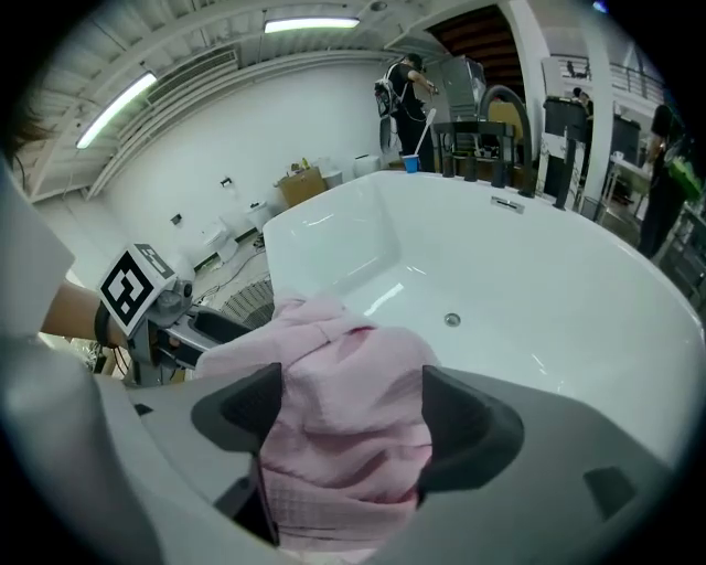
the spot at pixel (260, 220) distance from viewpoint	2.24m
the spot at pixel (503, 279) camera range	0.46m
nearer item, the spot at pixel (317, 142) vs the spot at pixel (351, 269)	The spot at pixel (351, 269)
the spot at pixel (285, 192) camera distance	2.27m
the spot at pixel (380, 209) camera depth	0.87m
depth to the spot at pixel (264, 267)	1.65m
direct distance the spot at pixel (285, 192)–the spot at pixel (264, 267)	1.38m
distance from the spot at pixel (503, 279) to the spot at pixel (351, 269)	0.70m
